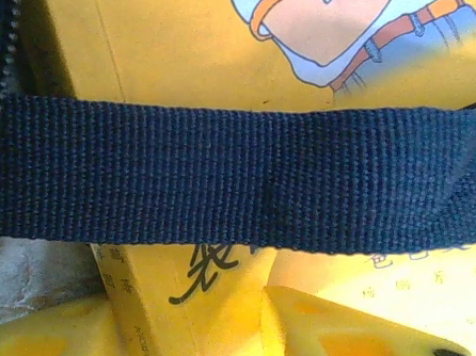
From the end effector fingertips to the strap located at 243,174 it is 3.8 cm.
